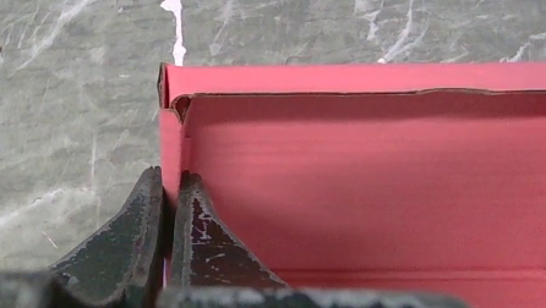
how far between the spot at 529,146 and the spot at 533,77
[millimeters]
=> 31 millimetres
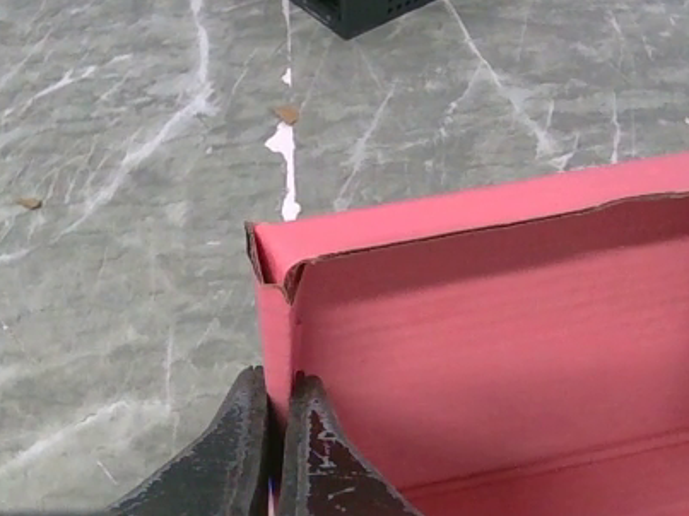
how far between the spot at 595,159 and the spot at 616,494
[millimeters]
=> 127 millimetres
